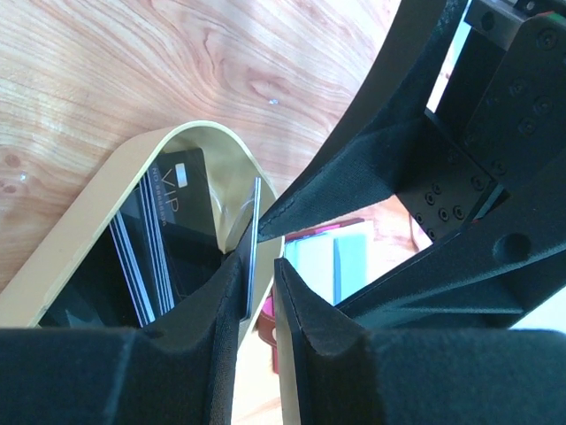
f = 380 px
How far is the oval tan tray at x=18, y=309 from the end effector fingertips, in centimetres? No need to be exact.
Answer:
approx. 8 centimetres
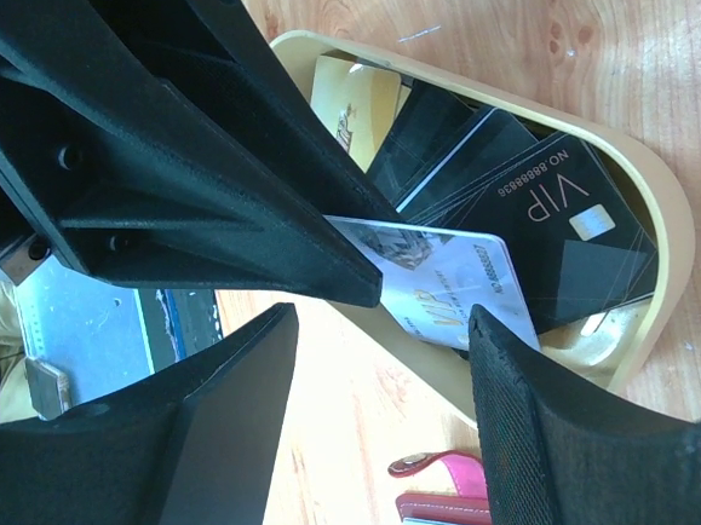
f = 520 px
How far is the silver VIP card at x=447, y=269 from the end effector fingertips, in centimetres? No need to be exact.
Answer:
approx. 3 centimetres
